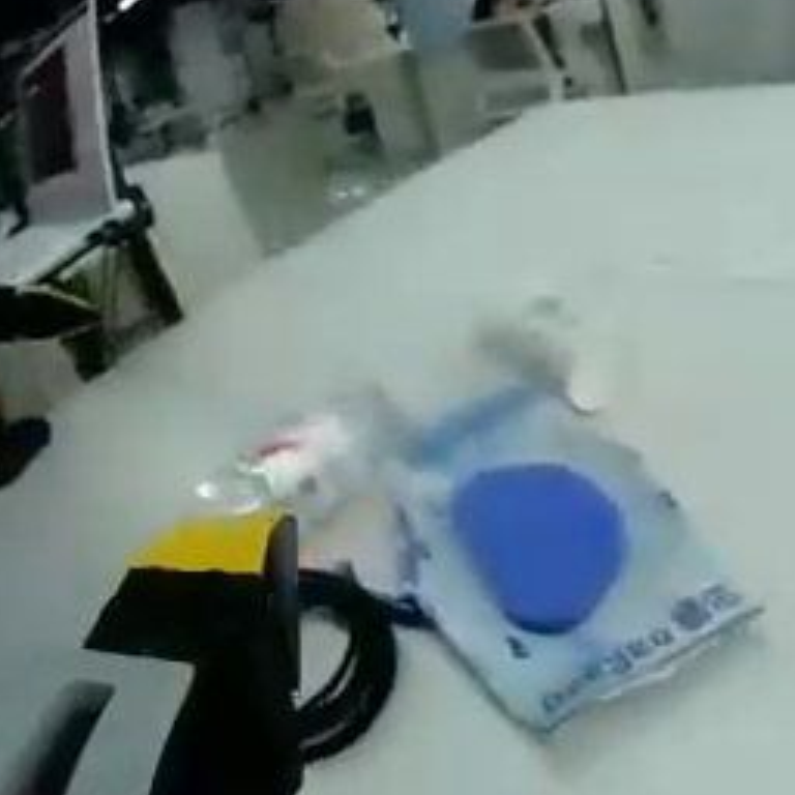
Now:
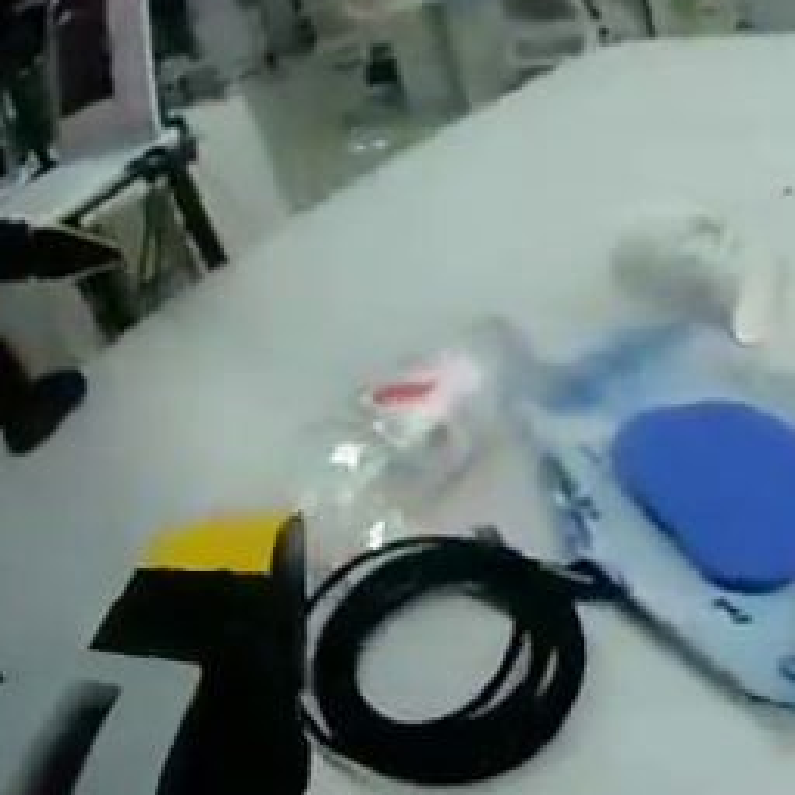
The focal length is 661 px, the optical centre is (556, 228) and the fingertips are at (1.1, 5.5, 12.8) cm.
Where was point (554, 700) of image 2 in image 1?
[364, 714]
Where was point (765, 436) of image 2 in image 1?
[578, 497]
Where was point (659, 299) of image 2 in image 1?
[517, 368]
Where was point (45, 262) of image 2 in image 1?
[31, 323]
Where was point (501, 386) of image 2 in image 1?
[370, 445]
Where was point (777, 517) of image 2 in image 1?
[572, 569]
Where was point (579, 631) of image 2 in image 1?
[393, 655]
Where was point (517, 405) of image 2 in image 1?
[384, 462]
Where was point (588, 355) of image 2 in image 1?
[448, 418]
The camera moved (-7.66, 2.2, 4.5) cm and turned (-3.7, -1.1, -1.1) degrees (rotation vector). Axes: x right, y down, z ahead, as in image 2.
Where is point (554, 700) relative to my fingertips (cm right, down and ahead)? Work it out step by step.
Match in image 1: (364, 714)
Lens distortion: too large to triangulate
Estimated depth ≈ 17.8 cm
Right of the camera ≈ -0.1 cm
Down from the camera ≈ 15.7 cm
From the fingertips = (right, down, depth) - fingertips = (-0.1, 15.7, 17.8) - (1.1, 5.5, 12.8) = (-1.2, 10.2, 5.0) cm
If I closed now, would that point be between the fingertips? no
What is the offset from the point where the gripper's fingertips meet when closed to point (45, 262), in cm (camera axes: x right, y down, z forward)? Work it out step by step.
Match in image 1: (31, 323)
Lens distortion: too large to triangulate
Estimated depth ≈ 23.1 cm
Right of the camera ≈ -23.1 cm
Down from the camera ≈ 1.5 cm
From the fingertips = (right, down, depth) - fingertips = (-23.1, 1.5, 23.1) - (1.1, 5.5, 12.8) = (-24.2, -4.0, 10.3) cm
If I closed now, would that point be between the fingertips? no
